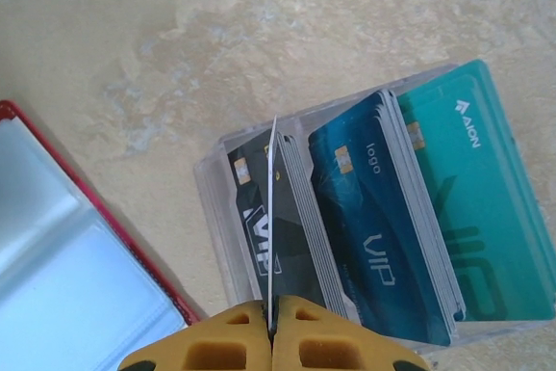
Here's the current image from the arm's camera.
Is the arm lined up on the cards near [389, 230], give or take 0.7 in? No.
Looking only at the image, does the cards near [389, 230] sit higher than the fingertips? Yes.
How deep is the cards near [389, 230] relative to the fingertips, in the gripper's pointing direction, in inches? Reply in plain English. 2 in from the fingertips.
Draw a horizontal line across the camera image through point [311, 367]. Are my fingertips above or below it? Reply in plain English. In the camera image, the fingertips are above point [311, 367].
